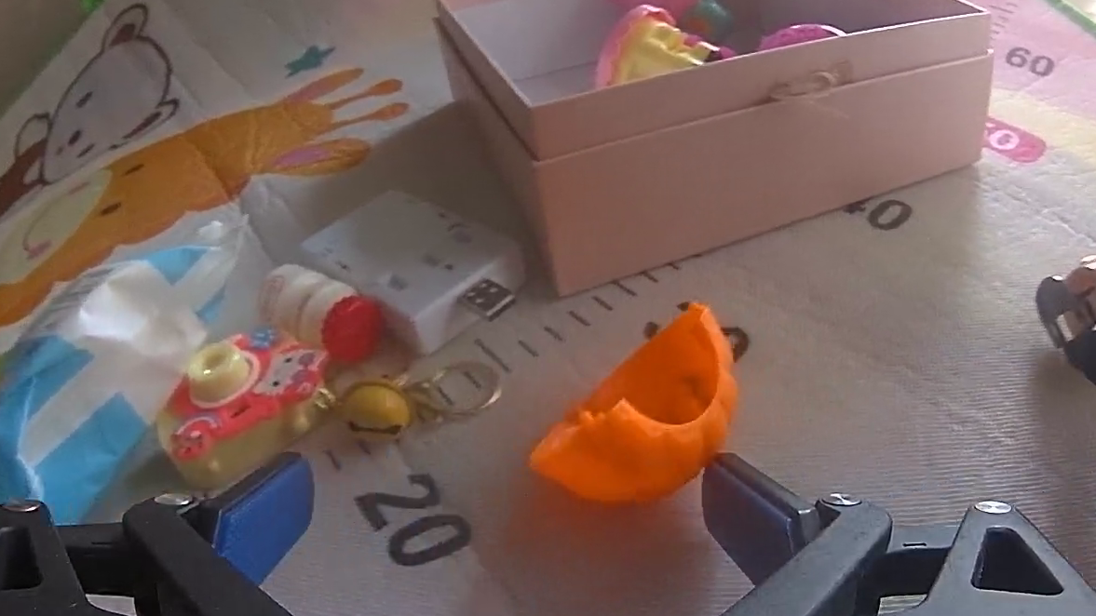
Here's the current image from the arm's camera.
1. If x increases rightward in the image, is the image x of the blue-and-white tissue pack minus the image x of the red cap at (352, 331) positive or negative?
Negative.
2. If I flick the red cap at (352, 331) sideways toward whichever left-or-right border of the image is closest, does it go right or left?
Left.
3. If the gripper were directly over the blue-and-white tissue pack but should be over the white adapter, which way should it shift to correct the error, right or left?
Right.
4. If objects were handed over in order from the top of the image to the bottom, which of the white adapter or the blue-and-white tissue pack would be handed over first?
The white adapter.
